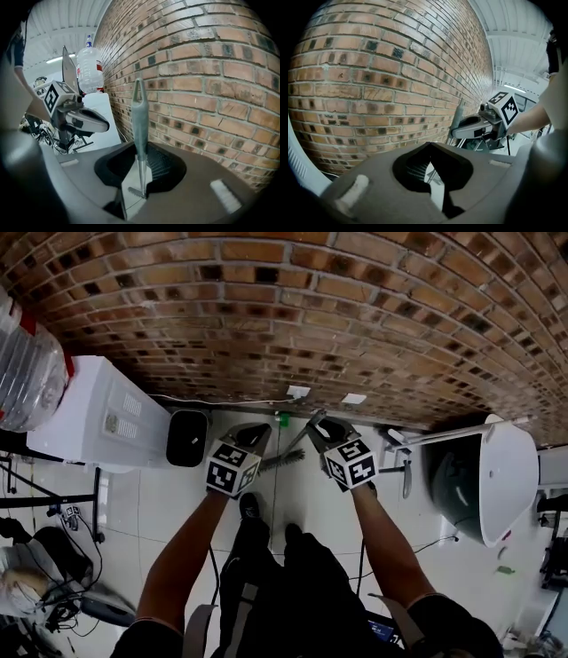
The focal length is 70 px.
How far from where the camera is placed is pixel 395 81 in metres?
0.241

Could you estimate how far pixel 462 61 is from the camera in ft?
1.428

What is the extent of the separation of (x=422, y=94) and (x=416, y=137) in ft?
0.982

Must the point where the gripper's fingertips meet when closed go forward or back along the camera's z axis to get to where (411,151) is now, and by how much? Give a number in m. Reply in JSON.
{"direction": "back", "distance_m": 0.042}

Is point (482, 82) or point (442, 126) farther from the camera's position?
point (482, 82)

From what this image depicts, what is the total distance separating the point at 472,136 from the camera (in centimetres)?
13.8

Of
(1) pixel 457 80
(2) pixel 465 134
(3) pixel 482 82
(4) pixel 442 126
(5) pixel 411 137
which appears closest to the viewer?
(2) pixel 465 134

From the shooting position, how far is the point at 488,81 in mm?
1326

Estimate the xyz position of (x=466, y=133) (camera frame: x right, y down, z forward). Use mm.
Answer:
(92, 54, 143)

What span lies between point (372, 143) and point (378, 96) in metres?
0.250

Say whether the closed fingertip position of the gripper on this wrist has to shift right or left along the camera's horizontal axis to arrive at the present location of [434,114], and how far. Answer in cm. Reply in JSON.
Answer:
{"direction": "right", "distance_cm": 3.4}

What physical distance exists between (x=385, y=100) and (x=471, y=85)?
863 millimetres

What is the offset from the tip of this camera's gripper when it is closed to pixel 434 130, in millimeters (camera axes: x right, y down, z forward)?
(41, 107, 432)

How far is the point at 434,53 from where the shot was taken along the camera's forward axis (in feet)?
0.942

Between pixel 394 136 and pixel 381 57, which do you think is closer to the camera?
pixel 381 57

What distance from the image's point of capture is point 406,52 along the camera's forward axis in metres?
0.217

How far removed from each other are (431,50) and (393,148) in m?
0.609

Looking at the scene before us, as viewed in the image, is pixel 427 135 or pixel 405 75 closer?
pixel 405 75

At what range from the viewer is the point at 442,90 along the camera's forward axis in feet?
1.396

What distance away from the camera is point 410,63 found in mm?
246

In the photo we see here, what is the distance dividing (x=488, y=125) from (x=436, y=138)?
0.553m

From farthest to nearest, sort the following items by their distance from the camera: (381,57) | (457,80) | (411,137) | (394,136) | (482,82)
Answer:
(482,82) > (457,80) > (411,137) > (394,136) > (381,57)

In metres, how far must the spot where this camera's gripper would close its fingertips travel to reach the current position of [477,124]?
0.119

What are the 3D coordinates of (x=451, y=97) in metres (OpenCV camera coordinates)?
(0.183, -0.109, 0.517)

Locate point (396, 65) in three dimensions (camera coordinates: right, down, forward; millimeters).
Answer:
(-129, -182, 220)

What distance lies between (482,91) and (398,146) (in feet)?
5.215

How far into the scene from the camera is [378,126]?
26.2 centimetres
